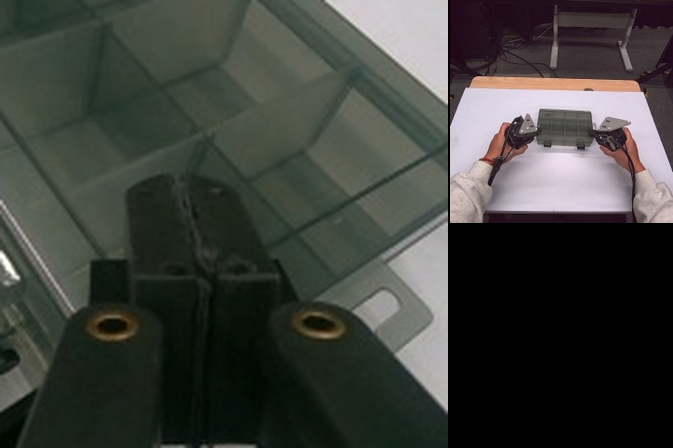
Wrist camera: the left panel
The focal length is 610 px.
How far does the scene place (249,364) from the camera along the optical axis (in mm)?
81

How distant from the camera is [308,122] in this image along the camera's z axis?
0.614 feet

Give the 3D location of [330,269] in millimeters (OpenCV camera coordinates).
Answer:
(22, 9, 137)

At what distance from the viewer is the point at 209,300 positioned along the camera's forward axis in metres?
0.080

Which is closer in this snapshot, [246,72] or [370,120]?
[370,120]

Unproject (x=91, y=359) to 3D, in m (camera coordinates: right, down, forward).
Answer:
(-0.014, 0.014, 0.064)

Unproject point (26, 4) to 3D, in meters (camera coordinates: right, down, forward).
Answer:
(-0.068, -0.076, 0.201)

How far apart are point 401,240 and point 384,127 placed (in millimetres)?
48

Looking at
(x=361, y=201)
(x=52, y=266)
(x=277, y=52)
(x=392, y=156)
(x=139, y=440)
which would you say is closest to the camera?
(x=139, y=440)

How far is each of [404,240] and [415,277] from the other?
5.6cm

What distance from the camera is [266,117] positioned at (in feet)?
0.564

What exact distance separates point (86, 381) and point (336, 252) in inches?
3.73

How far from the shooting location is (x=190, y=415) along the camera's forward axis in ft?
0.269

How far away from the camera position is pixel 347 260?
14.8 cm

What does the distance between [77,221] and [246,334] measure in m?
0.051

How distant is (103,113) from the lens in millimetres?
196

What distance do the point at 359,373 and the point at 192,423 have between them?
2.7 cm

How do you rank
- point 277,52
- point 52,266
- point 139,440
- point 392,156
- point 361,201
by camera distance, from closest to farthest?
point 139,440
point 52,266
point 361,201
point 392,156
point 277,52

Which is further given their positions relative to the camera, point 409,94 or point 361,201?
point 409,94

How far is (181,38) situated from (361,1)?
0.411ft

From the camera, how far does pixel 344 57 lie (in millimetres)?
196

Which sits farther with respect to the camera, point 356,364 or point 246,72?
point 246,72

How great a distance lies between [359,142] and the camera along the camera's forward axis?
7.50 inches
